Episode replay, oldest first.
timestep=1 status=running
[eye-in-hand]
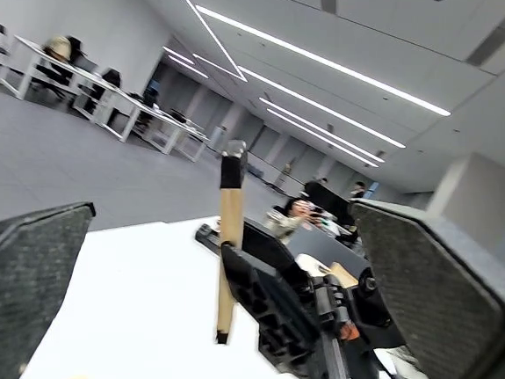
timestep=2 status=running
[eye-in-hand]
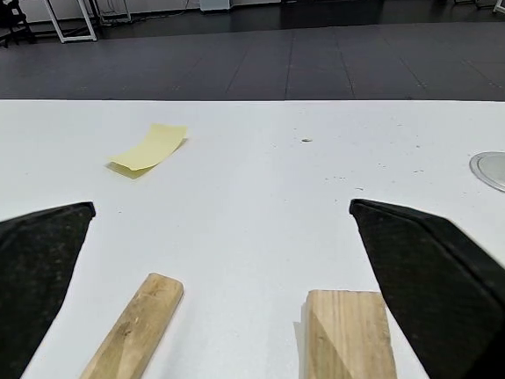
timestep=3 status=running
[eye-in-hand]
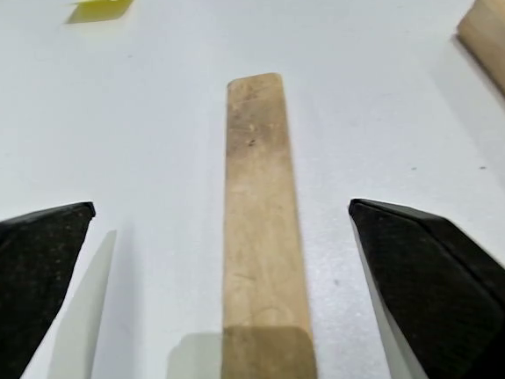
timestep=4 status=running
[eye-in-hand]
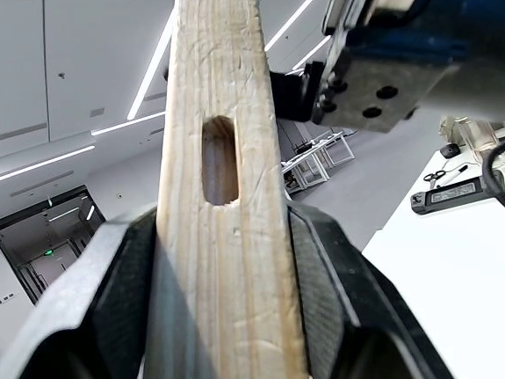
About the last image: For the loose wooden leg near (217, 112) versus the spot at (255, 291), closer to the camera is the spot at (255, 291).
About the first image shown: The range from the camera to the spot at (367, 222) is 9 cm.
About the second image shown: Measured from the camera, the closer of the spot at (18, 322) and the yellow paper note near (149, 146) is the spot at (18, 322).
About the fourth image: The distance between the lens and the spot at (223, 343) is 7 cm.
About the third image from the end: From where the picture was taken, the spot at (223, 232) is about 20 cm away.
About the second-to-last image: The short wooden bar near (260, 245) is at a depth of 9 cm.
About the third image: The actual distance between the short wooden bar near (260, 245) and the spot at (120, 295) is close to 5 cm.
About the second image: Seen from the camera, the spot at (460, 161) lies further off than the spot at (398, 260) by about 18 cm.
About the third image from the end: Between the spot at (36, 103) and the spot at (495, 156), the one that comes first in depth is the spot at (495, 156).
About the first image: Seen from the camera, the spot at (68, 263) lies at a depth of 8 cm.
